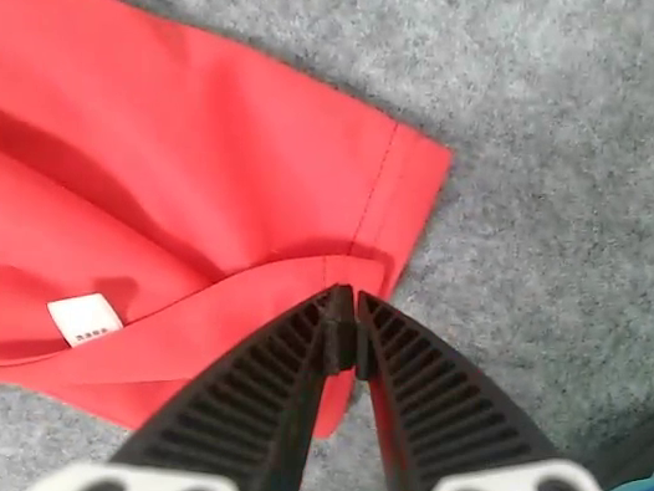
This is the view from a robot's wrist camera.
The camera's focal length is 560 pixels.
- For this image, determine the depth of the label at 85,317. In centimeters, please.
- The depth is 16.1 cm.
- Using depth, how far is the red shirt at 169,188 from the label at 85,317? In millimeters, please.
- My estimate is 45 mm.
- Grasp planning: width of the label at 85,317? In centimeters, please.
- My estimate is 1.6 cm.
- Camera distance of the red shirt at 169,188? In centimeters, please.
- 15.5 cm, roughly.
